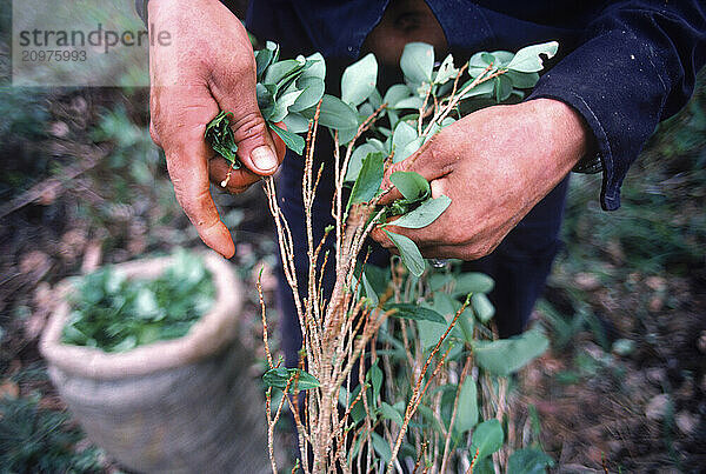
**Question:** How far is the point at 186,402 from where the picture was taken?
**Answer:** 103.6 cm from the camera.

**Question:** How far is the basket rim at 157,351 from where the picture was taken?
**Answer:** 100.0 cm from the camera.

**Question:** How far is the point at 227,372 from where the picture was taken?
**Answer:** 111.1 cm from the camera.

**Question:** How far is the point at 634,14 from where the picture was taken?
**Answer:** 63.2 cm from the camera.

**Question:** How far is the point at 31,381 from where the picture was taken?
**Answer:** 149.5 cm from the camera.

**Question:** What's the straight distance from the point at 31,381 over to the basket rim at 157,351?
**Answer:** Estimated: 70.0 cm.

